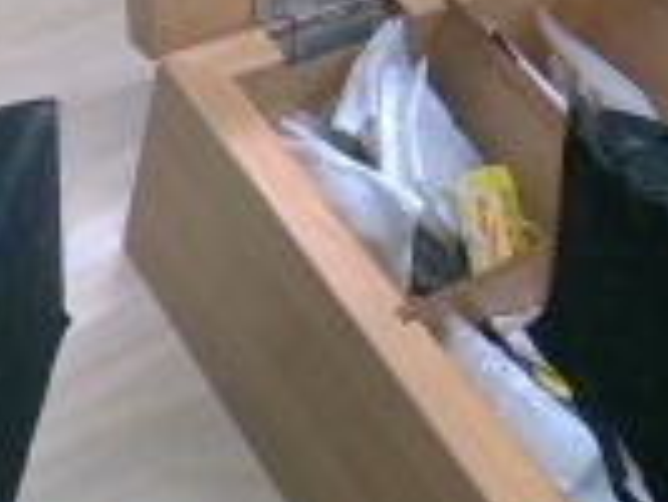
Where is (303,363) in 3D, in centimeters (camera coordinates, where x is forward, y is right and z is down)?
(23.6, -0.7, 2.4)

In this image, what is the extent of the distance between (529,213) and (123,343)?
0.351 feet

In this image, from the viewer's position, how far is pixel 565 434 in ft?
0.695

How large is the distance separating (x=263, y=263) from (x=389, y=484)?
51mm

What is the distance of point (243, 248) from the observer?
0.239 metres

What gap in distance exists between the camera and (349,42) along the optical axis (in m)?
0.261

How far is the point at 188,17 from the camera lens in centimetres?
24.1

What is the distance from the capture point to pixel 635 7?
311 millimetres

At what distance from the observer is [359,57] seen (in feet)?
0.848

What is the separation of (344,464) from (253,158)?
2.65 inches

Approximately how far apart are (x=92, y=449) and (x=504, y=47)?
0.140 meters

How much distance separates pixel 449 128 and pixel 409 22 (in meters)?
0.029

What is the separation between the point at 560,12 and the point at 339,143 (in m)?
0.096

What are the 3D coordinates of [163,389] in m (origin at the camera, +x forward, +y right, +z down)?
(0.277, -0.044, 0.034)

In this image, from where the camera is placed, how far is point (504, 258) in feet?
0.831

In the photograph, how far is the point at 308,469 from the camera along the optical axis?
9.86 inches

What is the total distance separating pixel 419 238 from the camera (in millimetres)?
242

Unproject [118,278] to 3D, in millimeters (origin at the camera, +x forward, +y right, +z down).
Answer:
(291, -58, 7)

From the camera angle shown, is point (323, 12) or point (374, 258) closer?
point (374, 258)
